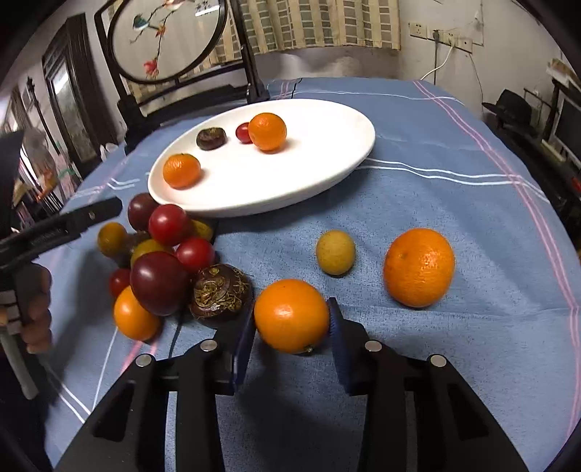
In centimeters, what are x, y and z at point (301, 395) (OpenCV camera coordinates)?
(0.5, 7.8, 9.8)

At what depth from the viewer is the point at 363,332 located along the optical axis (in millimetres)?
89

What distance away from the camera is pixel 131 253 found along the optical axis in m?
0.154

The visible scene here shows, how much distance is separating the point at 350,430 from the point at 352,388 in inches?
1.90

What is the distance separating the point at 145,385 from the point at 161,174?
0.236 metres

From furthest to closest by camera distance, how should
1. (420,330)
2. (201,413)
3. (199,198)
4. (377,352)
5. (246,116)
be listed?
(246,116), (199,198), (420,330), (377,352), (201,413)

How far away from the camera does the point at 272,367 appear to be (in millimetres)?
110

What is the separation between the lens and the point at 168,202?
0.546ft

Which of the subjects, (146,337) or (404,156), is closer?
(146,337)

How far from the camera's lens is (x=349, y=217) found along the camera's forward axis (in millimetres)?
169

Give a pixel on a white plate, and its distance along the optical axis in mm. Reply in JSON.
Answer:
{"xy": [326, 160], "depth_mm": 210}

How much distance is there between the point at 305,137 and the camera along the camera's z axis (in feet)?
0.826

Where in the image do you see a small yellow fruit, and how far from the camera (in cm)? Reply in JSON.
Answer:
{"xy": [334, 251], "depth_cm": 12.9}

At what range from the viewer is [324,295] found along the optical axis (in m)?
0.132

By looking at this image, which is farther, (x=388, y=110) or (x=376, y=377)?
(x=388, y=110)

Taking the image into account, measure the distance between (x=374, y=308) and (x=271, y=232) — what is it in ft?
0.309

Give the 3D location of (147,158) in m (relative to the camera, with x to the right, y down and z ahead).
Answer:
(-0.273, -0.168, 0.335)

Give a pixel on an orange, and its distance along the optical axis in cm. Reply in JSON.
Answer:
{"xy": [292, 316], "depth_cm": 9.7}

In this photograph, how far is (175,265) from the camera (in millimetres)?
119

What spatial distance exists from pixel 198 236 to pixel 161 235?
29 mm
